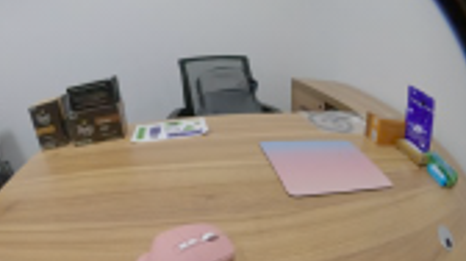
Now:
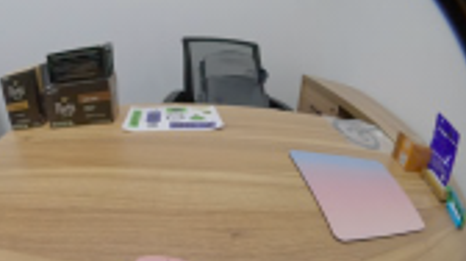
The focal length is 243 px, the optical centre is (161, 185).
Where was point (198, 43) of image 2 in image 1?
[193, 62]
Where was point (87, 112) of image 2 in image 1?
[102, 131]
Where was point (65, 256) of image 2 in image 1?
[95, 220]
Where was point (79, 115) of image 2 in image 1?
[96, 134]
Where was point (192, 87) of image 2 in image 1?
[192, 103]
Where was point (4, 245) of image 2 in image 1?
[50, 221]
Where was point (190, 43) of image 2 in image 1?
[186, 63]
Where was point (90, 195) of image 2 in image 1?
[110, 185]
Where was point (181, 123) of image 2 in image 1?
[176, 133]
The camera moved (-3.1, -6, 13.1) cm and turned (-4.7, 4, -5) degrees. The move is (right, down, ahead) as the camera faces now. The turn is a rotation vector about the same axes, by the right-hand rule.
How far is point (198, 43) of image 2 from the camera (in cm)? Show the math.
Match in image 1: (193, 62)
Lens distortion: too large to triangulate
Depth by eye ≈ 111.0 cm
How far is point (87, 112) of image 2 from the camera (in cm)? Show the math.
Match in image 1: (102, 131)
Lens distortion: too large to triangulate
Depth by eye ≈ 48.0 cm
